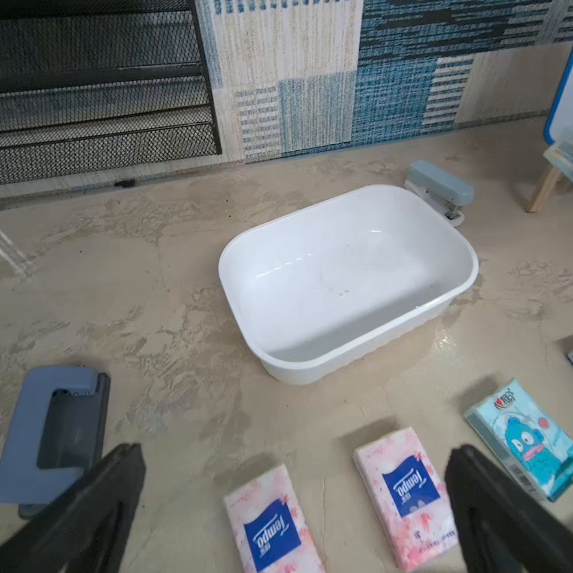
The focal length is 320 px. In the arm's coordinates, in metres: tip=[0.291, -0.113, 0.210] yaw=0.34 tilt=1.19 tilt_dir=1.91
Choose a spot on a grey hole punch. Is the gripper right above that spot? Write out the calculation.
Grey hole punch: at (51, 436)
Going straight down, the gripper lands at: (300, 525)
Offset right in the image ≈ -0.212 m
Offset up in the image ≈ 0.061 m
Image right, in the arm's axes = (cos(yaw), sin(yaw)) = (cos(0.34), sin(0.34)) = (0.943, 0.333)
Image up, in the arm's axes = (-sin(yaw), cos(yaw)) = (-0.333, 0.943)
Move = offset right × image right + offset up × image up = -0.212 × (0.943, 0.333) + 0.061 × (-0.333, 0.943) = (-0.220, -0.013) m
New position = tip + move = (0.291, -0.113) + (-0.220, -0.013) = (0.071, -0.126) m
Length of the move = √((-0.220)² + (-0.013)²) = 0.220 m
Lined up (within 0.02 m)? 0.220 ≥ 0.02, so no
